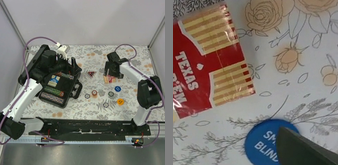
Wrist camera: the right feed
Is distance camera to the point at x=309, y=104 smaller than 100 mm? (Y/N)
N

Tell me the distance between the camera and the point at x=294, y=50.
Maybe 215 mm.

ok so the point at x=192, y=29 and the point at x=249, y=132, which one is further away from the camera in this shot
The point at x=249, y=132 sits farther back.

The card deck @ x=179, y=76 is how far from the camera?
Roughly 184 mm from the viewpoint.

